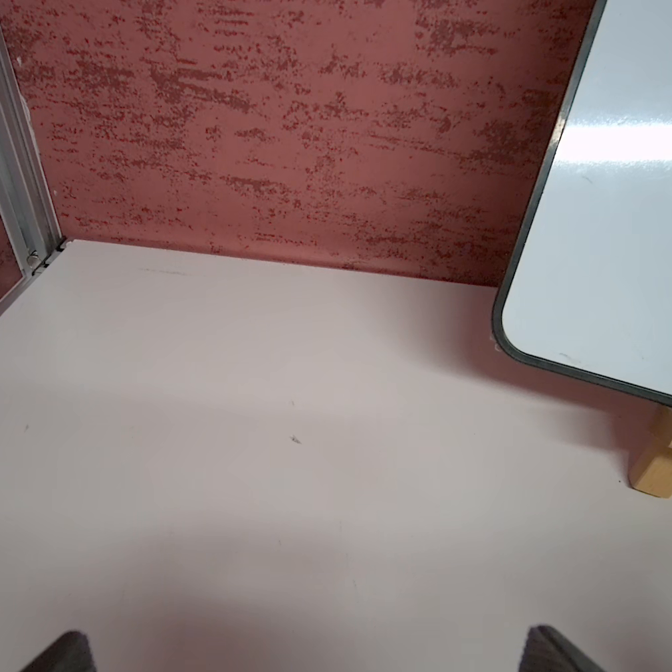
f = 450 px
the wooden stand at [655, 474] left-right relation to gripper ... Right
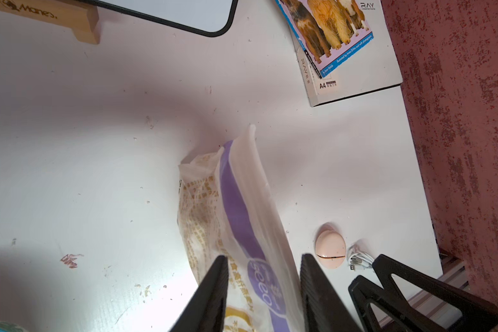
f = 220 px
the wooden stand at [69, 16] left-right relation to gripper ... Left
